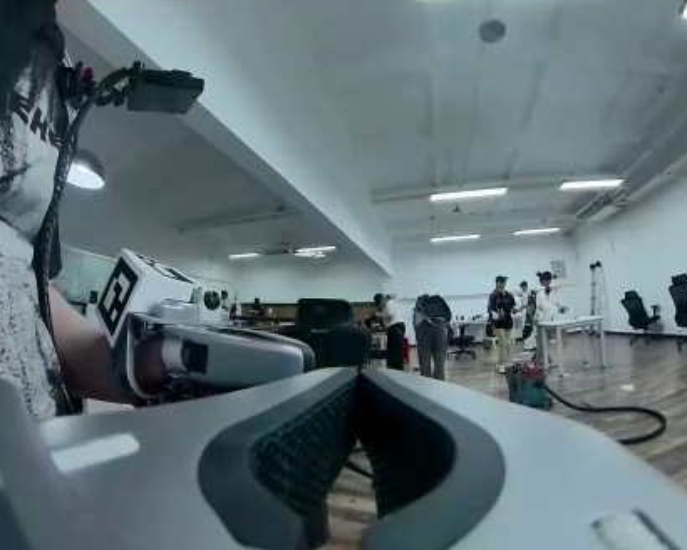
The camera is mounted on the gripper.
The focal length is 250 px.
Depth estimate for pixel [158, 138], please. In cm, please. 295
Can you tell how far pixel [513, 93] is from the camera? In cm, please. 225
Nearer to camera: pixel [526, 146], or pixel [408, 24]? pixel [408, 24]
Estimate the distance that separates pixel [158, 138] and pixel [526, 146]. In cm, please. 555
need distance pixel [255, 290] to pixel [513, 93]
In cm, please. 636
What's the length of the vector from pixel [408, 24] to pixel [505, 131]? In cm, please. 210
